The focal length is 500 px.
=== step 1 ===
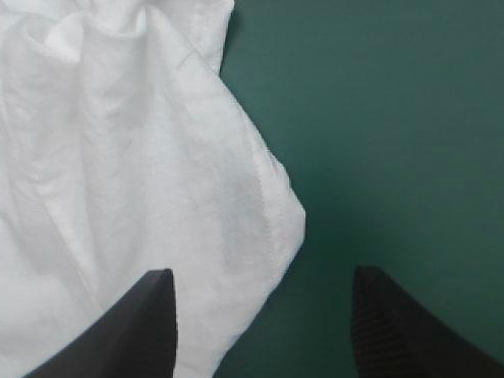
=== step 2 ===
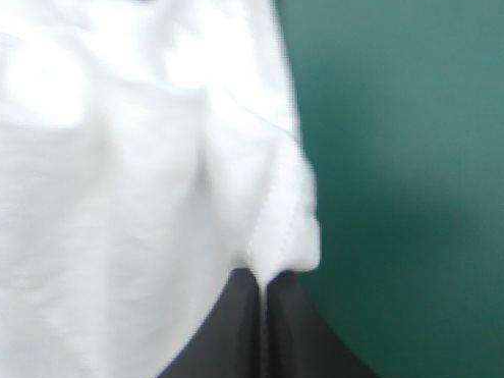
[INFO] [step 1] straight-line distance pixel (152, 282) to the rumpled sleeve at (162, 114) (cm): 13.4
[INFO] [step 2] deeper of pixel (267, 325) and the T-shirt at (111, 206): T-shirt at (111, 206)
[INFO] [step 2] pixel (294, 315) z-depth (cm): 9.5
